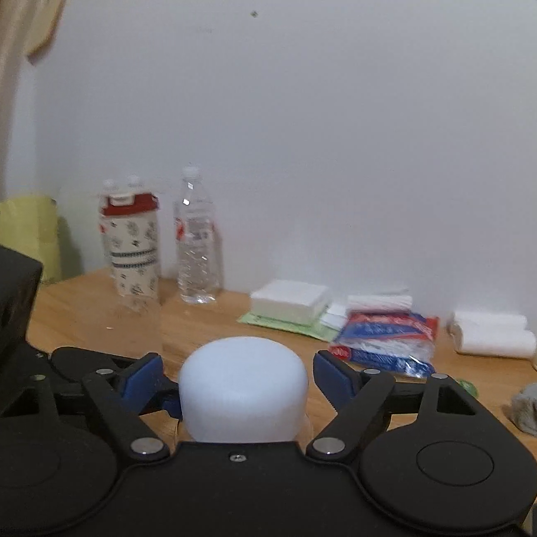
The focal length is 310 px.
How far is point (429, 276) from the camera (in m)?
0.379
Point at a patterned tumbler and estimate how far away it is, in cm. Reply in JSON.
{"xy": [130, 252], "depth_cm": 42.8}
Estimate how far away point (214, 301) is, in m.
0.520
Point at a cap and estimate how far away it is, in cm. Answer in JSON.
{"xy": [242, 388], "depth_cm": 11.4}
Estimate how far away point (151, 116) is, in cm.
54.7
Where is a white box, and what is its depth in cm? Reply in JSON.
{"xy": [291, 302], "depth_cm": 41.3}
